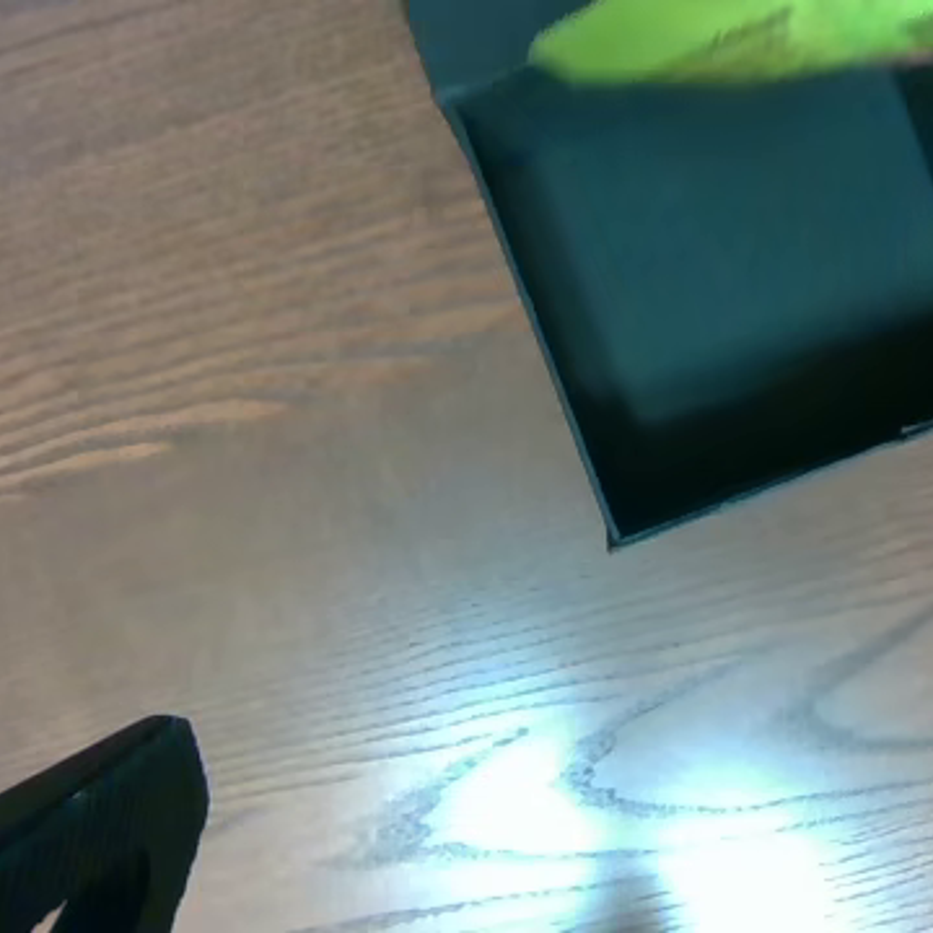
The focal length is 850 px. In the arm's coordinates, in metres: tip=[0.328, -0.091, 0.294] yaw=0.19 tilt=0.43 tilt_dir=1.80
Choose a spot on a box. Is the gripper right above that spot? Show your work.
Box: at (786, 260)
Where the gripper would land: (589, 521)
Error right in the picture ≈ 0.090 m
Error up in the picture ≈ 0.122 m
Picture right, in the arm's axes = (cos(yaw), sin(yaw)) = (cos(0.19), sin(0.19)) = (0.982, 0.189)
Picture up, in the arm's axes = (-sin(yaw), cos(yaw)) = (-0.189, 0.982)
Move = error right × picture right + error up × picture up = 0.090 × (0.982, 0.189) + 0.122 × (-0.189, 0.982) = (0.065, 0.137) m
Goal = tip + move = (0.328, -0.091) + (0.065, 0.137) = (0.393, 0.046) m
Distance to move = √(0.065² + 0.137²) = 0.152 m
Lined up (within 0.02 m)? 0.152 ≥ 0.02, so no
